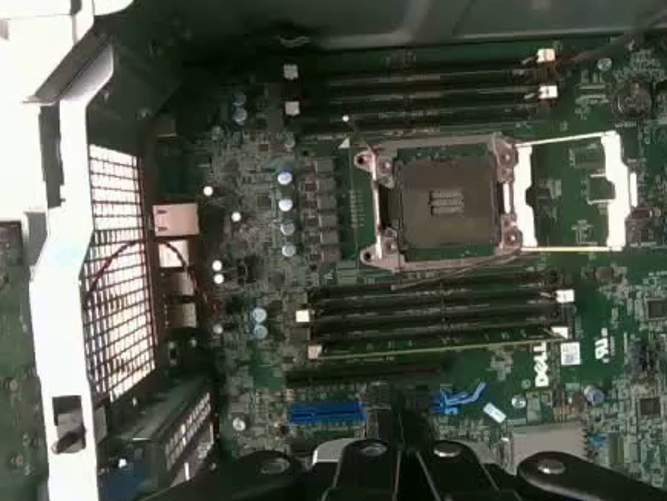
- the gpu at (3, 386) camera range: 0.319 metres
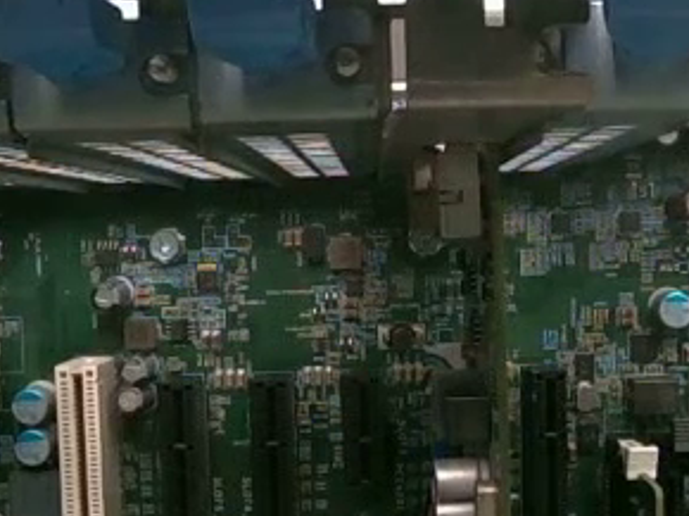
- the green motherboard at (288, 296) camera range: 0.216 metres
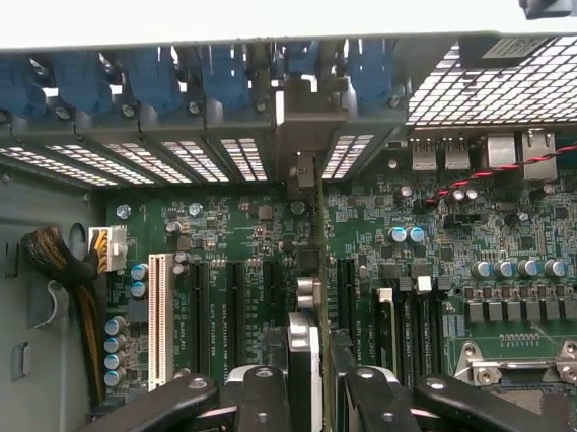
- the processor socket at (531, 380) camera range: 0.218 metres
